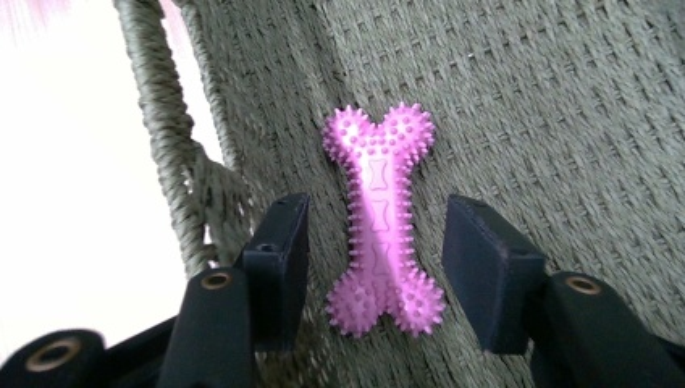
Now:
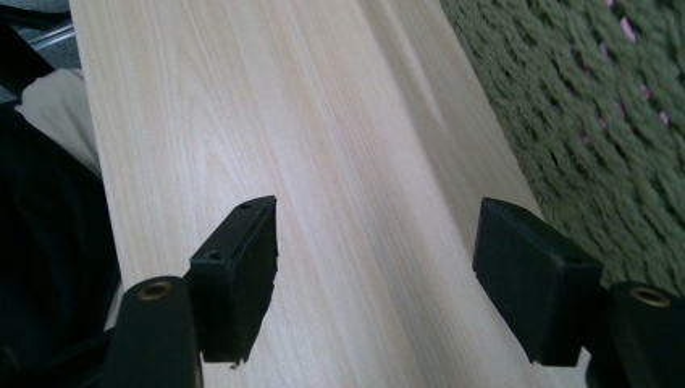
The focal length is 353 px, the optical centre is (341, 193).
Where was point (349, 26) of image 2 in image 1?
hidden
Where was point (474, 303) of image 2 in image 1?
out of view
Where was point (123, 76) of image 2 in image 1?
out of view
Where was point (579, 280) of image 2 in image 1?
on the gripper
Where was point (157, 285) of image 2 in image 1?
on the gripper
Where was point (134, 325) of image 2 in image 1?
on the gripper
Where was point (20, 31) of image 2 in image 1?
out of view
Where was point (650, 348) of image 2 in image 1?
on the gripper
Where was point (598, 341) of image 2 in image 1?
on the gripper
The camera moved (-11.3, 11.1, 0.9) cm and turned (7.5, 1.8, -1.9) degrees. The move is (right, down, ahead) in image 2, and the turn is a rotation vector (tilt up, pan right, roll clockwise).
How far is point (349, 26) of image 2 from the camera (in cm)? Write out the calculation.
Match in image 1: hidden, so can't triangulate
Depth by eye ≈ 21.8 cm
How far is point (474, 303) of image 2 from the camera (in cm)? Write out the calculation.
Match in image 1: out of view, so can't triangulate
Depth by eye ≈ 17.2 cm
